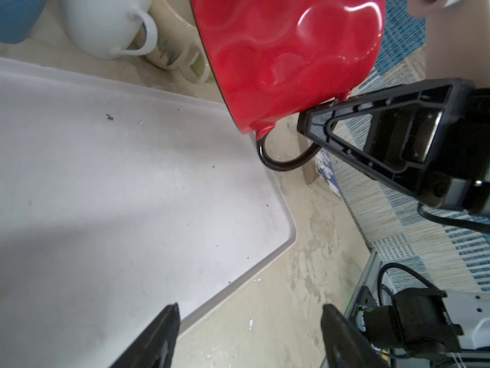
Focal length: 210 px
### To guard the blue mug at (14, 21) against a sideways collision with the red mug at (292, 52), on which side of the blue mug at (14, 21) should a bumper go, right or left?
Right.

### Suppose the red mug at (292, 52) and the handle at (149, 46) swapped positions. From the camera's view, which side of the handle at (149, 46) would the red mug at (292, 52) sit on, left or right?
Left.

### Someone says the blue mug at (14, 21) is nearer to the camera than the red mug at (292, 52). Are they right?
No.

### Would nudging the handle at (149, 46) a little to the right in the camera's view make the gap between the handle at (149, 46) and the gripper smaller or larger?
Smaller.

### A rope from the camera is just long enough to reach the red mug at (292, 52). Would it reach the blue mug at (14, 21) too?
No.

